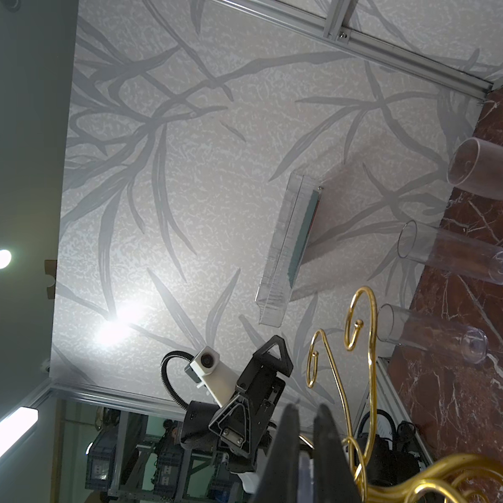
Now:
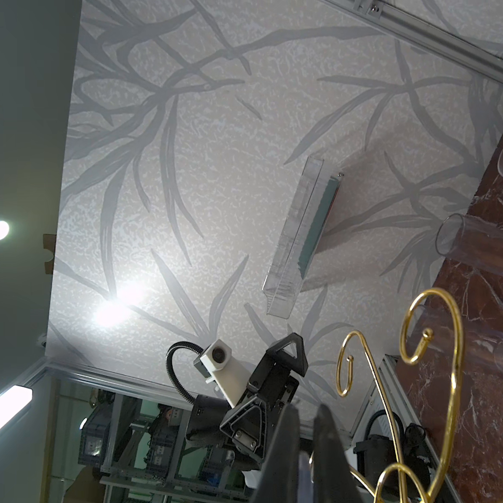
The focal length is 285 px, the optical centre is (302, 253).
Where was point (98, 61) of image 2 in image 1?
[91, 97]
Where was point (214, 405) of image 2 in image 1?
[206, 410]
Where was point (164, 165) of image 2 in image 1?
[156, 189]
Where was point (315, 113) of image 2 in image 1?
[295, 132]
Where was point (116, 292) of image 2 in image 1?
[115, 311]
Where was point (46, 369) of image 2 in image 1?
[50, 390]
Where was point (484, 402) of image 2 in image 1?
[464, 394]
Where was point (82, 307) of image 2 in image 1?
[84, 327]
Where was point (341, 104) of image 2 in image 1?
[318, 122]
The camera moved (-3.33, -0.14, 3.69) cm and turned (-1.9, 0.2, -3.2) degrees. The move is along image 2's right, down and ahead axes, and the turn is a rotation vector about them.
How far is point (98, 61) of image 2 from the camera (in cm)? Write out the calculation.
Same point in image 1: (91, 97)
Lens distortion: small, but non-square pixels can throw off triangulation
Depth ≈ 61.7 cm
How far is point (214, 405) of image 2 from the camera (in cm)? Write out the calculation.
Same point in image 1: (206, 410)
Lens distortion: small, but non-square pixels can throw off triangulation
Depth ≈ 43.1 cm
